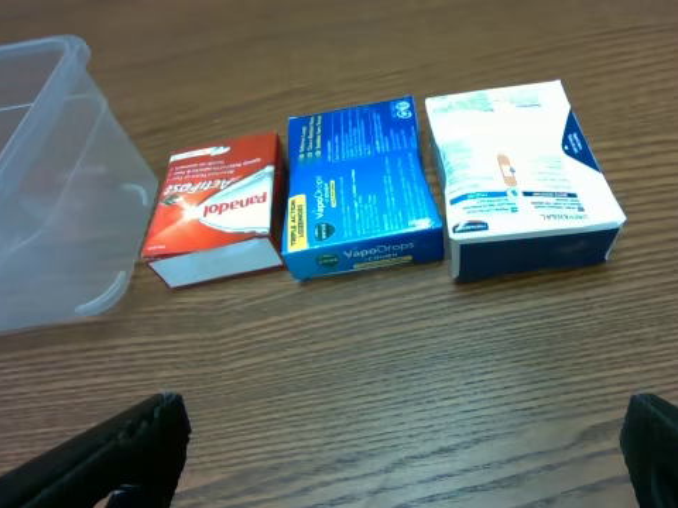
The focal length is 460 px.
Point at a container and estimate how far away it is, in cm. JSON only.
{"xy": [52, 178], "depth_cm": 21.7}
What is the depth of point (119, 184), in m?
0.267
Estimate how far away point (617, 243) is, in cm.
23.7
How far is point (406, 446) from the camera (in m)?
0.193
